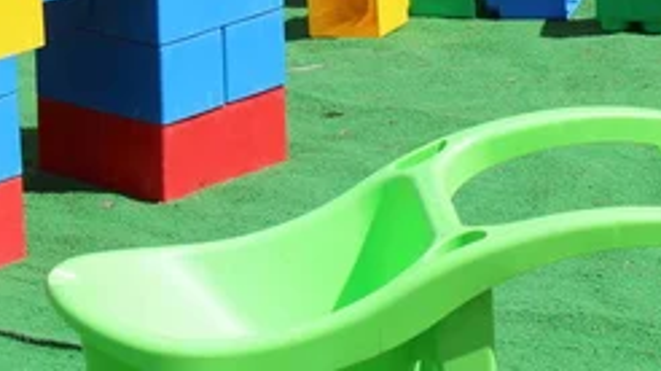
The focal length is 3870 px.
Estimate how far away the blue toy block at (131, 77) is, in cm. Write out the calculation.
Edge pixels: (38, 81), (225, 77)
Real size ≈ 32.9 cm
Size in the image = √((225 − 38)² + (81 − 77)²) = 187 px
Depth = focal length × real size ÷ size in the image = 3870 × 32.9 ÷ 187 = 680.9 cm
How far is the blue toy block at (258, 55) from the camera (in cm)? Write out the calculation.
Edge pixels: (281, 10), (227, 101)
Real size ≈ 18.9 cm
Size in the image = √((281 − 227)² + (101 − 10)²) = 106 px
Depth = focal length × real size ÷ size in the image = 3870 × 18.9 ÷ 106 = 690.0 cm
